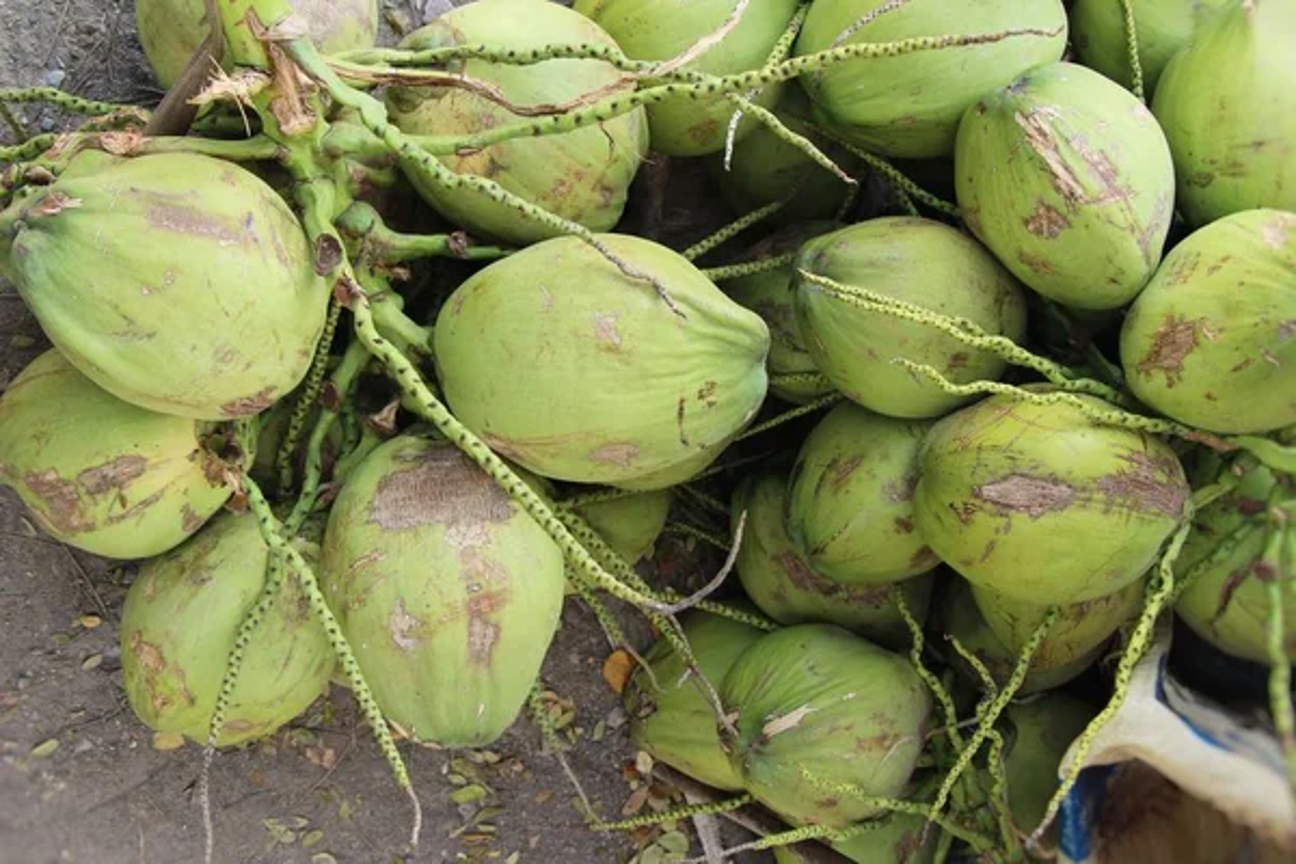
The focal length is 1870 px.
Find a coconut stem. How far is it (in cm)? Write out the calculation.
Position in the image: (1122, 677)
Edge pixels: (1035, 849), (1191, 513)
Apparent size = √((1191 − 1035)² + (849 − 513)²) = 370 px
Physical size ≈ 24.1 cm
Depth = focal length × physical size / apparent size = 1870 × 24.1 / 370 = 121.8 cm
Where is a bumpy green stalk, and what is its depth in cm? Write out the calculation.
Position in the image: (333, 640)
Edge pixels: (247, 476), (415, 847)
Apparent size = √((415 − 247)² + (847 − 476)²) = 407 px
Physical size ≈ 25.9 cm
Depth = focal length × physical size / apparent size = 1870 × 25.9 / 407 = 119.0 cm
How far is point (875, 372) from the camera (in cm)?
131.2
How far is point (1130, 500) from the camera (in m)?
1.208
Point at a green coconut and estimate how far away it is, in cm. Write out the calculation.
Position in the image: (599, 361)
Edge pixels: (435, 340), (763, 387)
Apparent size = √((763 − 435)² + (387 − 340)²) = 331 px
Physical size ≈ 21.7 cm
Depth = focal length × physical size / apparent size = 1870 × 21.7 / 331 = 122.6 cm
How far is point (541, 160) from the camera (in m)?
1.296
